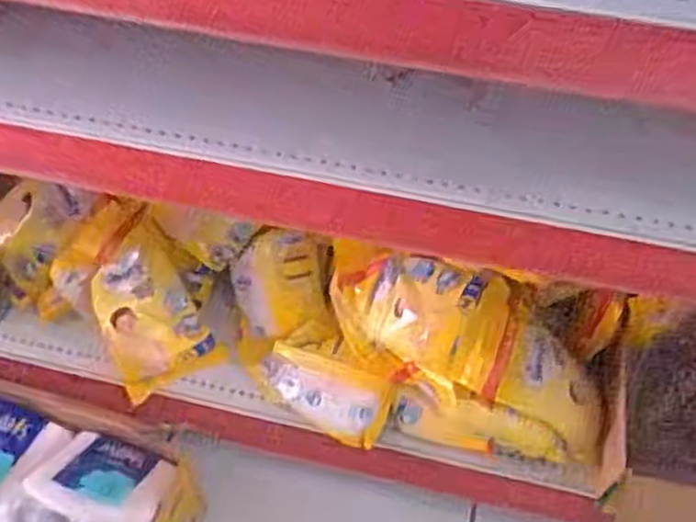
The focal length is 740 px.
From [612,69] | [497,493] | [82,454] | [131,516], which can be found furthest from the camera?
[497,493]

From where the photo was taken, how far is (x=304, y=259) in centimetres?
88.3

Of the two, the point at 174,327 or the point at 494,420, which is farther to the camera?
the point at 174,327

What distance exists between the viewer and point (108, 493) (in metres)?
0.721

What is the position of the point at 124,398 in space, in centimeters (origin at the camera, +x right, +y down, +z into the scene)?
(-27.6, 17.0, 90.9)

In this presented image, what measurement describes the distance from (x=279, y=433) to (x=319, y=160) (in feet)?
1.402

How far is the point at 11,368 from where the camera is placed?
0.918 metres

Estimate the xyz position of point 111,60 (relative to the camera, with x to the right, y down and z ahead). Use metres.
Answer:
(-0.203, -0.173, 0.634)

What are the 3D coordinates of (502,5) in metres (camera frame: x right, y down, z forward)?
(0.088, -0.145, 0.419)

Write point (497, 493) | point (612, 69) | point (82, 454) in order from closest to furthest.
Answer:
point (612, 69), point (82, 454), point (497, 493)

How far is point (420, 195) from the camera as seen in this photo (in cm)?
58.8

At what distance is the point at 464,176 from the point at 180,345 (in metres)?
0.462

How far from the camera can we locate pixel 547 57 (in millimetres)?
427

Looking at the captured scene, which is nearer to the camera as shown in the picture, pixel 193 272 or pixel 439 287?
pixel 439 287

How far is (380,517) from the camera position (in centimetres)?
89.5

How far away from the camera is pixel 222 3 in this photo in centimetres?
45.1

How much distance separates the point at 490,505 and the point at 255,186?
0.500 metres

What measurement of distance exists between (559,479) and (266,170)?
507 millimetres

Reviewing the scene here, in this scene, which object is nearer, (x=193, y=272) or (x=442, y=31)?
(x=442, y=31)

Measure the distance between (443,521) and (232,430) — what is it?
27.7 centimetres

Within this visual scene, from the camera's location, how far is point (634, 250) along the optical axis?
1.872 feet

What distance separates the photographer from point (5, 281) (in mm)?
948

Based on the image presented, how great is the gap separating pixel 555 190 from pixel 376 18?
0.213 metres
